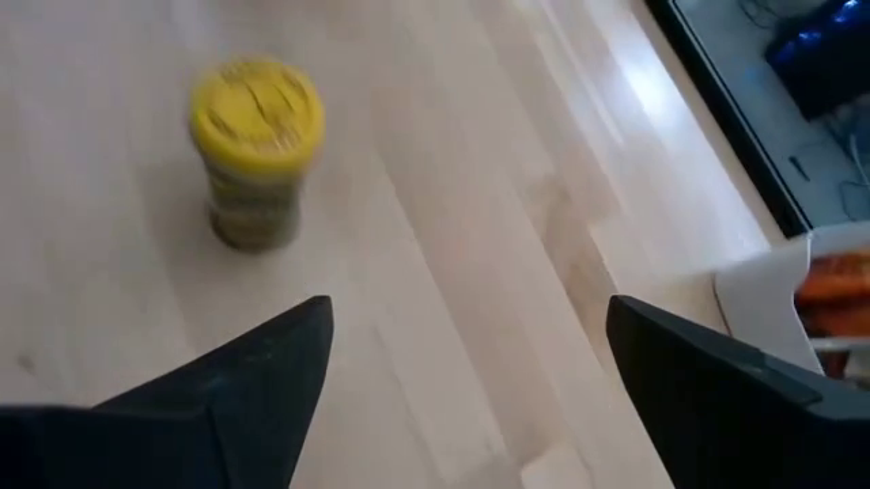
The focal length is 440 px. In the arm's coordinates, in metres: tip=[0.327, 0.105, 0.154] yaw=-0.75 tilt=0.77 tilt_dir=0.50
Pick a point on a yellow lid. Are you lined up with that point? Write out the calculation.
Yellow lid: pixel (258, 107)
Where the gripper would land if lowered vertically: (366, 372)
Offset right in the image: about -0.064 m
Offset up in the image: about 0.085 m
Image right, in the arm's axes = (cos(yaw), sin(yaw)) = (cos(-0.75), sin(-0.75)) = (0.732, -0.682)
Image up, in the arm's axes = (-sin(yaw), cos(yaw)) = (0.682, 0.732)
Move = offset right * image right + offset up * image up = -0.064 * (0.732, -0.682) + 0.085 * (0.682, 0.732) = (0.011, 0.106) m
Goal = tip + move = (0.327, 0.105) + (0.011, 0.106) = (0.338, 0.211) m
Length of the move = sqrt(0.011^2 + 0.106^2) = 0.107 m
Lined up (within 0.02 m)? 0.107 >= 0.02, so no
